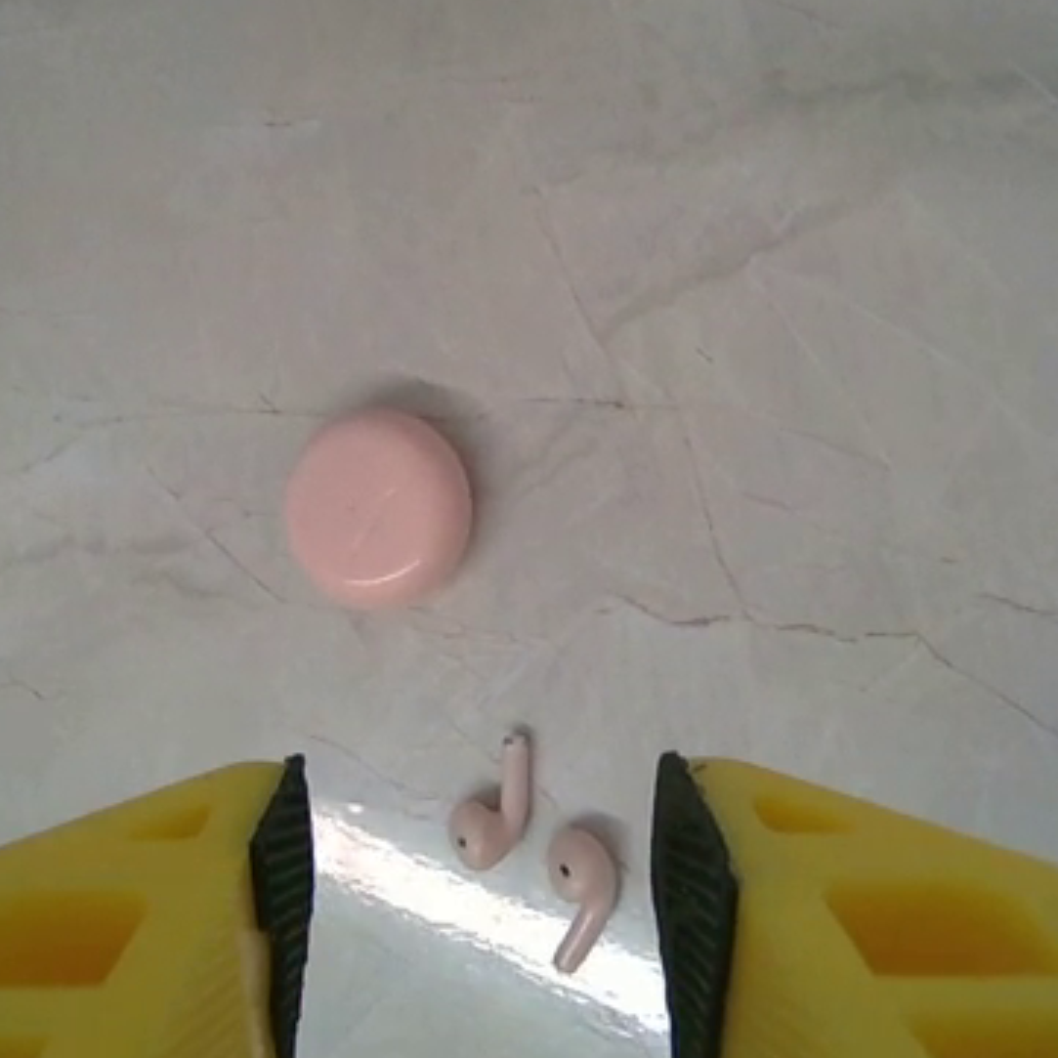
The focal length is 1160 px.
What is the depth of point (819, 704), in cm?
25.3
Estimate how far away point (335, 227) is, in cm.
31.2
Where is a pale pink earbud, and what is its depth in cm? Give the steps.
Position in the image: (485, 833)
Opposite edges: (462, 859), (529, 766)
Span in pixels = √((529 − 462)² + (859 − 766)²) = 115 px
True span ≈ 2.7 cm
Distance from the camera = focal length × true span ÷ span in pixels = 1160 × 2.7 ÷ 115 = 27.2 cm
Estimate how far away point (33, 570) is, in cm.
34.3
